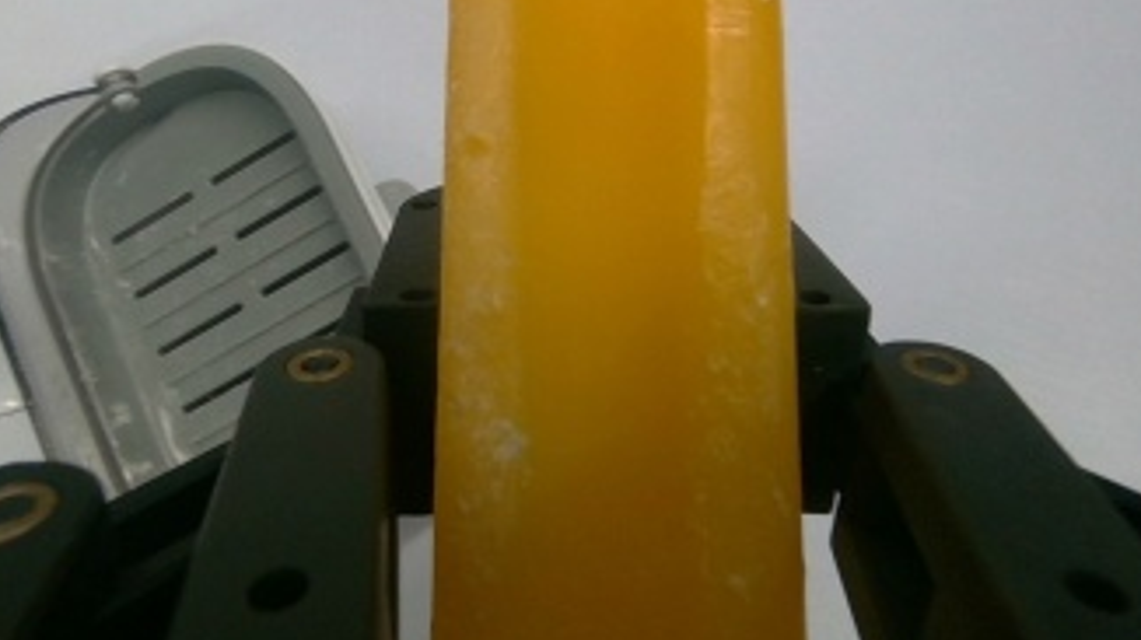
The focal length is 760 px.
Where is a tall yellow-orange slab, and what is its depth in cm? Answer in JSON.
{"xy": [621, 557], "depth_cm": 7.0}
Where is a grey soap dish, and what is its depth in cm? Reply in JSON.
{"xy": [176, 222], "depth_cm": 19.5}
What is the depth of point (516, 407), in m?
0.07
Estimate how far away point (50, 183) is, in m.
0.19
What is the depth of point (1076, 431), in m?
0.24
